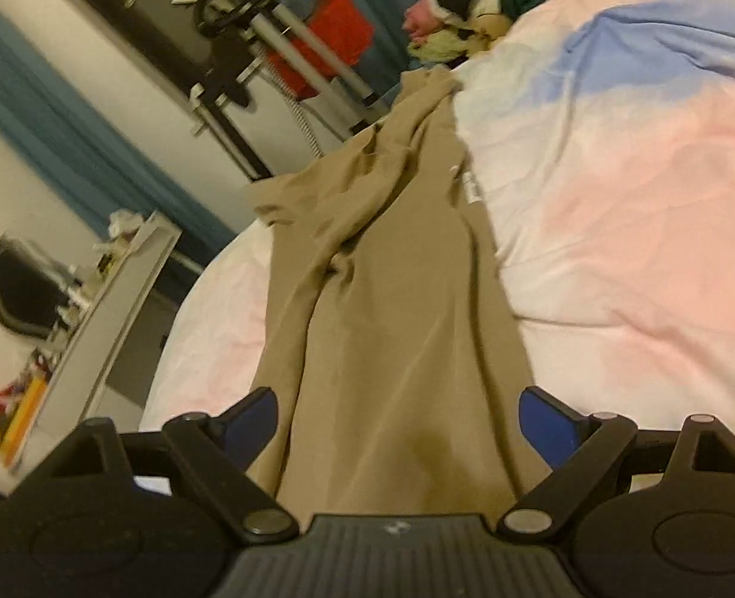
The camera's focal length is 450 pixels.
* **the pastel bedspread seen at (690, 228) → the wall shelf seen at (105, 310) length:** 1.53 metres.
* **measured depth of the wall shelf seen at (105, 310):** 1.30 metres.
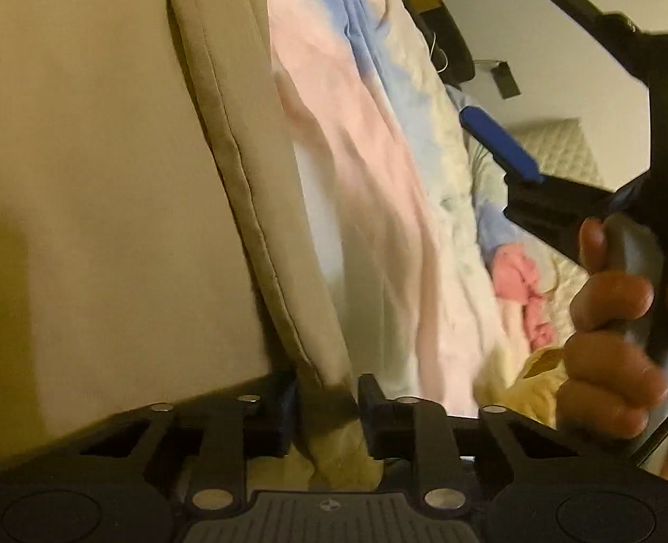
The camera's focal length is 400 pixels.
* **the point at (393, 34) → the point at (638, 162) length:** 1.39 metres.
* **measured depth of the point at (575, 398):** 0.16 metres.
